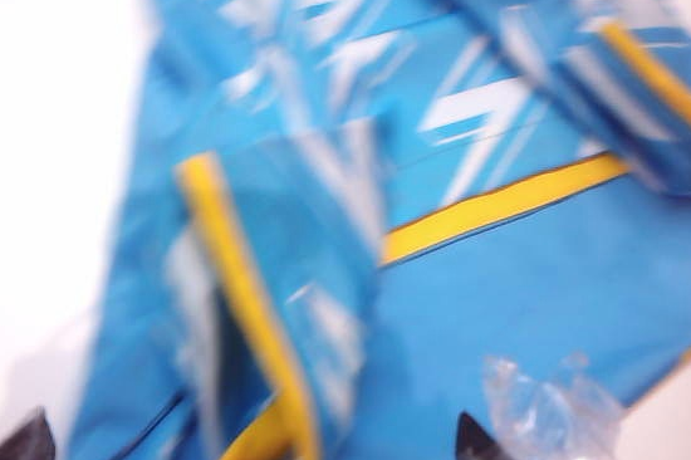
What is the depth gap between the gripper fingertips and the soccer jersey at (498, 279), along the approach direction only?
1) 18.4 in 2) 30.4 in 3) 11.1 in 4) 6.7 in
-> 4)
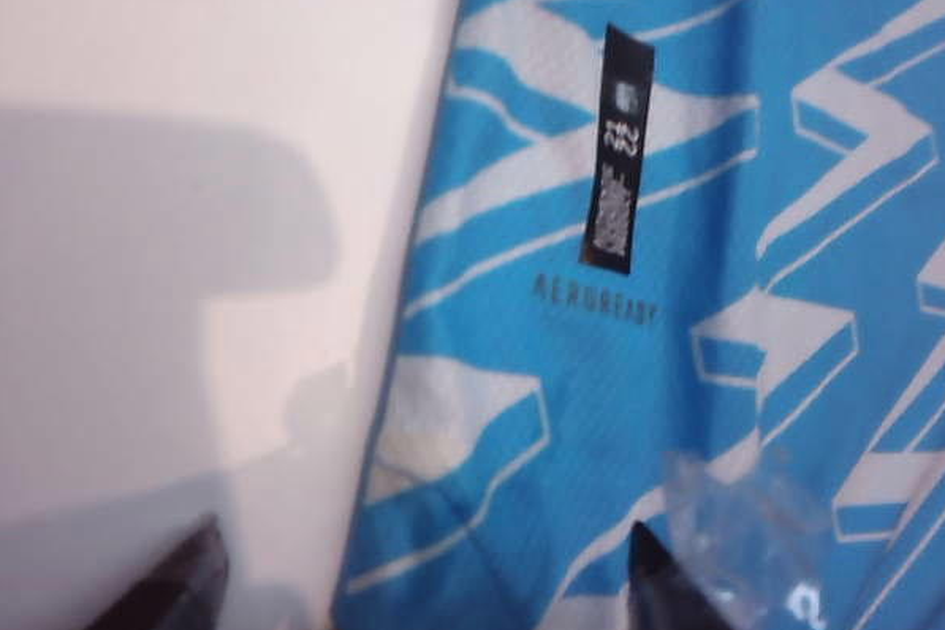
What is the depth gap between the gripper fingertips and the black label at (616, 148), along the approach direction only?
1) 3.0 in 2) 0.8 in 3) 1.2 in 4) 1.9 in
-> 1)
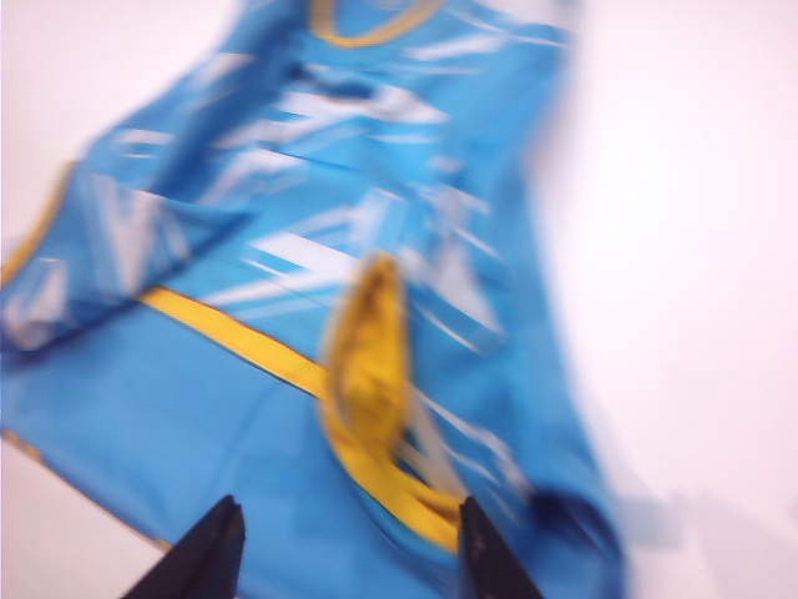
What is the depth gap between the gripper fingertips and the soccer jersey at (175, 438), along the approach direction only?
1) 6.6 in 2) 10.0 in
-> 1)
